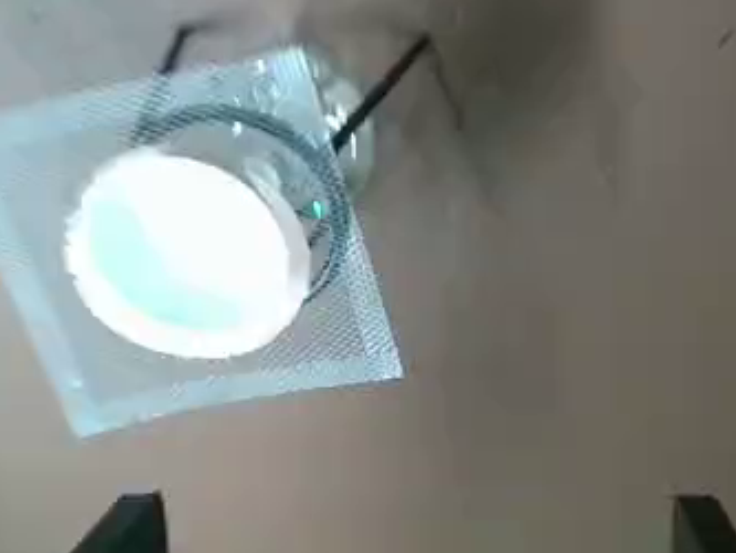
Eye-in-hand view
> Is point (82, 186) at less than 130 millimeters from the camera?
nope
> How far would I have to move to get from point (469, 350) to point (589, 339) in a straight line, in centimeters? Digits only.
6.4
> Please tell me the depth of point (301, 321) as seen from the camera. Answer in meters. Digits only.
0.311
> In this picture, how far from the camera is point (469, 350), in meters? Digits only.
0.461
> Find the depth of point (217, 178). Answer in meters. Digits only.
0.277
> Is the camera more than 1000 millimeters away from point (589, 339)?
nope
